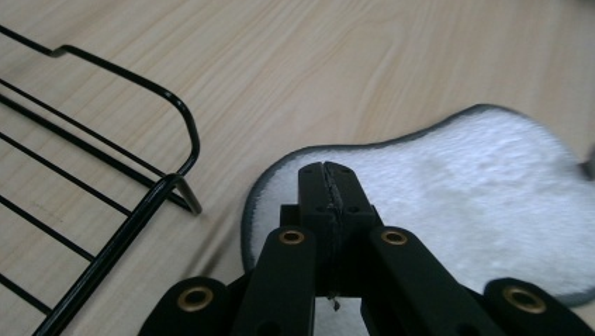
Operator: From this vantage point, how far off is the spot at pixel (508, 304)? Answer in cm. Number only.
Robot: 5
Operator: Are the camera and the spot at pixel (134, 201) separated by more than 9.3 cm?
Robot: yes
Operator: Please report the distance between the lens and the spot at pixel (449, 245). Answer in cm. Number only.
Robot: 12
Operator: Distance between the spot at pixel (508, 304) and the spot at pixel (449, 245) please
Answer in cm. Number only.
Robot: 7
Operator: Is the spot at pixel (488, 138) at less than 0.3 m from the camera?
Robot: yes
